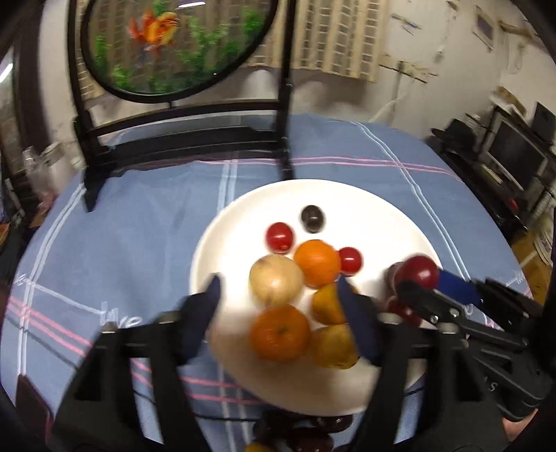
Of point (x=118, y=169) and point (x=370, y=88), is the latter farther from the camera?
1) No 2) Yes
2)

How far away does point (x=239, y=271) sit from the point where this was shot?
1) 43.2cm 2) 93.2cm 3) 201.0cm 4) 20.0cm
4)

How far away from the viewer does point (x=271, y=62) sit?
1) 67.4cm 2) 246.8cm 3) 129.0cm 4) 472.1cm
1)

